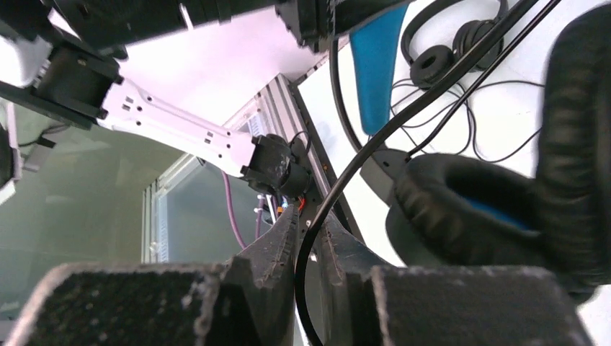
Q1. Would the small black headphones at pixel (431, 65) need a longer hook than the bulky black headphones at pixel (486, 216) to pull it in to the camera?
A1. Yes

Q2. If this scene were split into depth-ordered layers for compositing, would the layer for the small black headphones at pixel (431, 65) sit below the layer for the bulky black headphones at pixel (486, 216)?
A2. Yes

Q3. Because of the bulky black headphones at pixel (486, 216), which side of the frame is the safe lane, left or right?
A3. Left

